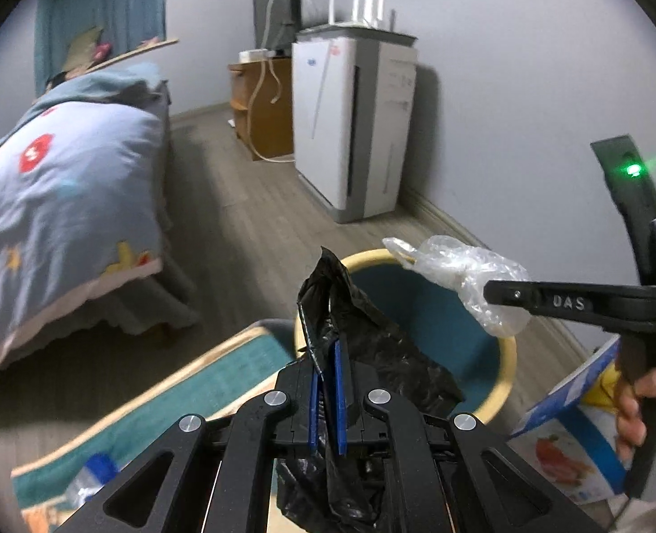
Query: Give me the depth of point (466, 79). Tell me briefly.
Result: Depth: 538 millimeters.
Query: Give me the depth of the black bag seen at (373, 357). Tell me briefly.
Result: Depth: 117 millimeters.
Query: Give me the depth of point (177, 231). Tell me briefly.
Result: Depth: 844 millimeters.
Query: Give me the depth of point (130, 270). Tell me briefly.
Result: Depth: 290 millimeters.
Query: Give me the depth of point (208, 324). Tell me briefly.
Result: Depth: 588 millimeters.
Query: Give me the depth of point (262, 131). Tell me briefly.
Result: Depth: 1157 millimeters.
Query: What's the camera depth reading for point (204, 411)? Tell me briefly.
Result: The depth is 238 millimeters.
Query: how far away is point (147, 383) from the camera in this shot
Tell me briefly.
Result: Somewhere near 463 millimeters.
